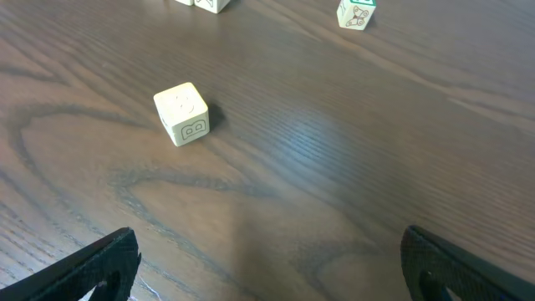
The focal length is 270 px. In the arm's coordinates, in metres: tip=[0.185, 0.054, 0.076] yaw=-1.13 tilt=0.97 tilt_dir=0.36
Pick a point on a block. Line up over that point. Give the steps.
Block: pixel (180, 104)
Spot straight below the gripper: (246, 276)
Error right in the image ≈ -0.053 m
Error up in the image ≈ 0.105 m
Image right, in the arm's axes = (cos(yaw), sin(yaw)) = (cos(-1.13), sin(-1.13)) = (0.427, -0.904)
Image up, in the arm's axes = (-sin(yaw), cos(yaw)) = (0.904, 0.427)
Move = error right * image right + error up * image up = -0.053 * (0.427, -0.904) + 0.105 * (0.904, 0.427) = (0.072, 0.093) m
New position = tip + move = (0.185, 0.054) + (0.072, 0.093) = (0.257, 0.147) m
Length of the move = sqrt(0.072^2 + 0.093^2) = 0.118 m
Lined up before the move (within 0.02 m)? 0.118 >= 0.02, so no
